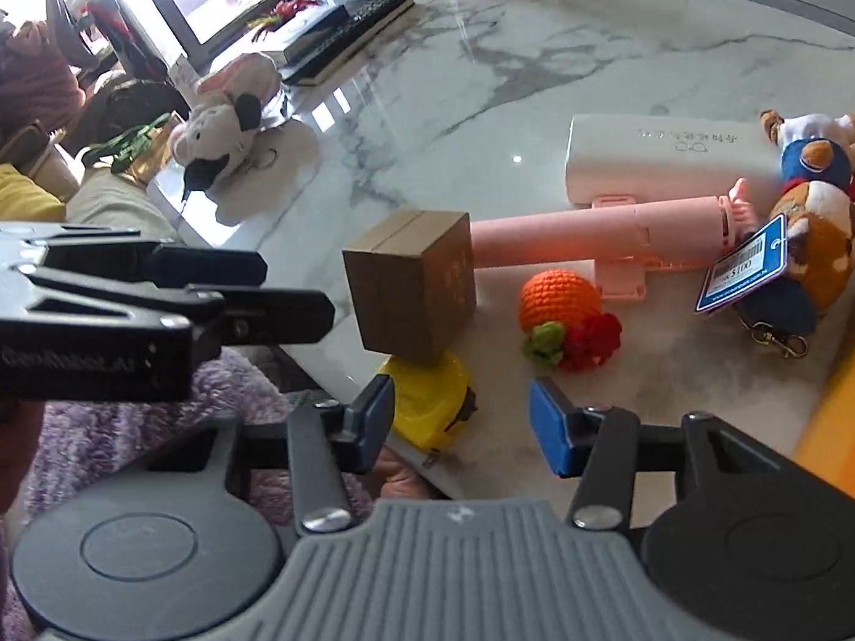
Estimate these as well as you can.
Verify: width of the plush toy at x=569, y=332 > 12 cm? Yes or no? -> no
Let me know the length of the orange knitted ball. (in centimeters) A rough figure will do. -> 4 cm
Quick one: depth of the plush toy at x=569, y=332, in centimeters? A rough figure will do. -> 21 cm
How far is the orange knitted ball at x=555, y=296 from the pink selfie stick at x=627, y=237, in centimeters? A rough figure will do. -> 5 cm
